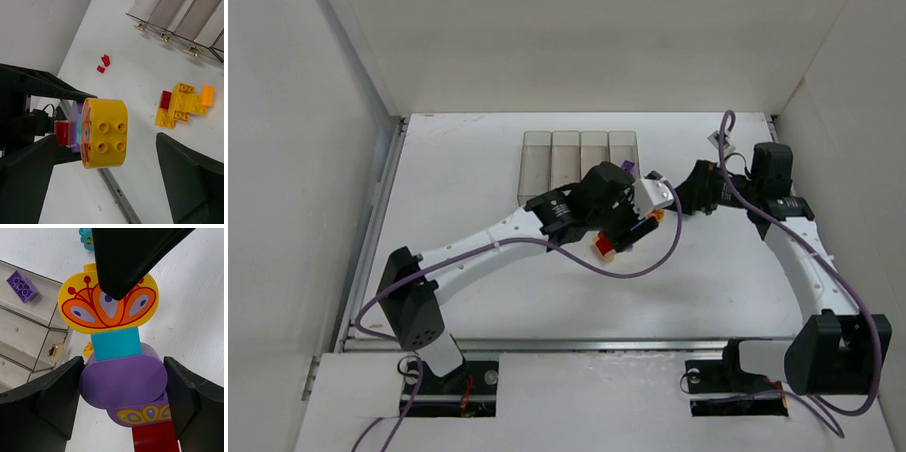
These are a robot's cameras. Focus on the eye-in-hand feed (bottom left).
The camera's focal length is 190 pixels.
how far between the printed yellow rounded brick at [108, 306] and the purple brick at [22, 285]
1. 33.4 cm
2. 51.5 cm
1.
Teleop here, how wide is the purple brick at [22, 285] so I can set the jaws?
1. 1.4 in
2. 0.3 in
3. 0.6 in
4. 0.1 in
1.
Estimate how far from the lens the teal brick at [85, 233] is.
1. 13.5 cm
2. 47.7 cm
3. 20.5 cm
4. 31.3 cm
4.
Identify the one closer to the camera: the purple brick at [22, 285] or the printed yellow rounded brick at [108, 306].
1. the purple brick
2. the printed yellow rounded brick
2.
